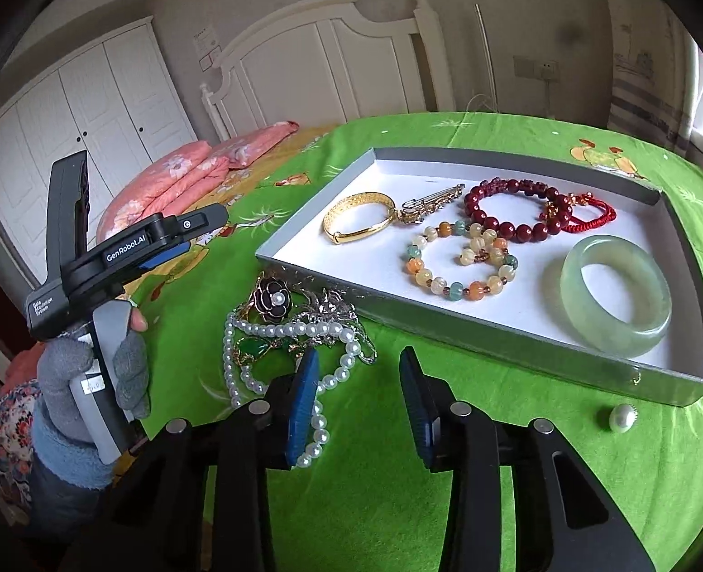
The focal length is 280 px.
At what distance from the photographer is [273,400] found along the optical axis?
0.273 ft

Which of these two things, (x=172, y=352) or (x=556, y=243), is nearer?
(x=556, y=243)

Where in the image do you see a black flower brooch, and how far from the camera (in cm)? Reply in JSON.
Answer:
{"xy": [272, 301], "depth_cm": 16.9}

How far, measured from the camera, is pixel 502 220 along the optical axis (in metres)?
0.18

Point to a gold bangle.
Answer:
[360, 217]

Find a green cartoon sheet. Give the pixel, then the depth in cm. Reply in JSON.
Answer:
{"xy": [369, 509], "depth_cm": 8.9}

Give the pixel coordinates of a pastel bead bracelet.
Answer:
[460,264]

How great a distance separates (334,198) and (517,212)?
153 mm

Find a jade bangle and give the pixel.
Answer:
(616, 301)

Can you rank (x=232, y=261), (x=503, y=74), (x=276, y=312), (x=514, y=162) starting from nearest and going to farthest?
1. (x=276, y=312)
2. (x=514, y=162)
3. (x=232, y=261)
4. (x=503, y=74)

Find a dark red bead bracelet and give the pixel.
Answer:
(514, 210)

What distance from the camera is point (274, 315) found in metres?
0.17

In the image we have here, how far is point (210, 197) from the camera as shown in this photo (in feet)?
3.33

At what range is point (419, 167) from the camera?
9.77 inches

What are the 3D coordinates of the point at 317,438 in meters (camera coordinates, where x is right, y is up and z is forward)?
(-0.016, -0.070, 0.114)

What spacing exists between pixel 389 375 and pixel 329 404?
0.108 feet

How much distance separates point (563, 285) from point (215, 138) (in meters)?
2.29

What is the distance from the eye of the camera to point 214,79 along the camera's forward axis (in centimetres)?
130.5

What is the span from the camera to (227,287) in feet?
0.75

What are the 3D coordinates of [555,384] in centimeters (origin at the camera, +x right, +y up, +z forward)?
(9.5, -4.6, 9.9)

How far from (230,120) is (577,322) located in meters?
2.01

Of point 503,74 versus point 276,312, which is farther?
point 503,74

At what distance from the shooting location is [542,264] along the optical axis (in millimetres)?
143
